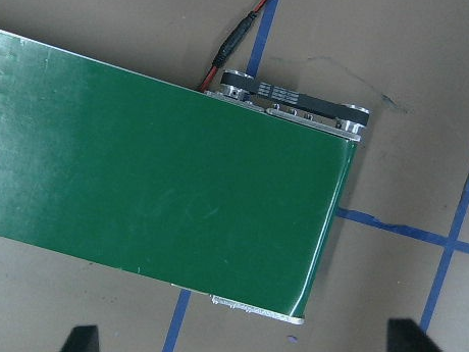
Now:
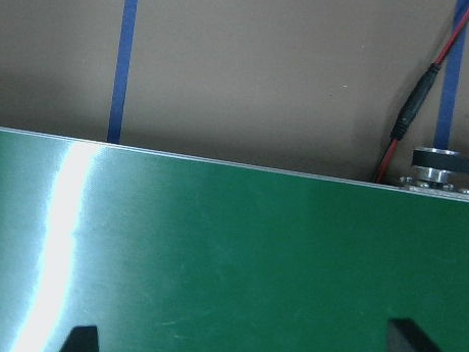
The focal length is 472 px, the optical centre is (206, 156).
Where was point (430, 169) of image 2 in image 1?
[231, 87]
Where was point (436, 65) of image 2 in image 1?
[254, 13]
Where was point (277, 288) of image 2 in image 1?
[95, 158]
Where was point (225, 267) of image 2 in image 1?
[55, 137]
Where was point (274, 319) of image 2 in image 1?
[90, 184]
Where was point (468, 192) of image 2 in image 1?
[250, 103]
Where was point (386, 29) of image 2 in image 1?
out of view
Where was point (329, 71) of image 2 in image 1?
[173, 3]
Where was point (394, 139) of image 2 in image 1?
[214, 66]
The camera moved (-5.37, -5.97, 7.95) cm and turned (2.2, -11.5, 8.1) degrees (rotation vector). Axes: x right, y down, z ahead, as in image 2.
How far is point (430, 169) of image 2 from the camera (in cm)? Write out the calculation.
Same point in image 1: (231, 87)
Lens distortion: small
Without the rotation = (231, 87) rotated by (-2.2, 11.5, -8.1) degrees = (319, 94)
Parallax in x = 319 - 430 = -111 px
Pixels from centre = 319 - 206 = 113 px
Depth = (focal length × move right - pixels from centre × move ahead) / parallax = (472 × (-5.37) - 113 × 7.95) / (-111) = (-2534.64 - 898.35) / (-111) = -3432.99 / (-111) = 30.9 cm
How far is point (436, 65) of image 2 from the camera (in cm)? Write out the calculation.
Same point in image 1: (254, 13)
Lens distortion: small
Without the rotation = (254, 13) rotated by (-2.2, 11.5, -8.1) degrees = (331, 15)
Parallax in x = 331 - 436 = -105 px
Pixels from centre = 331 - 206 = 125 px
Depth = (focal length × move right - pixels from centre × move ahead) / parallax = (472 × (-5.37) - 125 × 7.95) / (-105) = (-2534.64 - 993.75) / (-105) = -3528.39 / (-105) = 33.6 cm
